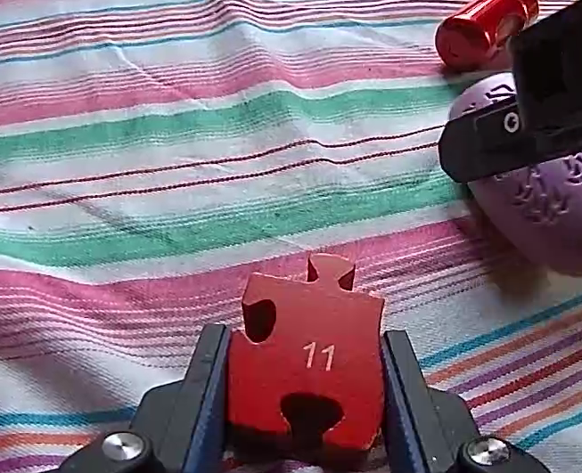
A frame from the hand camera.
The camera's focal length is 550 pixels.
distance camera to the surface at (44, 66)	7 inches
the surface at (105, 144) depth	6 inches
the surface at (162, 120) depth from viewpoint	7 inches
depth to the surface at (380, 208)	6 inches
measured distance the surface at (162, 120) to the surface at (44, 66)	2 inches
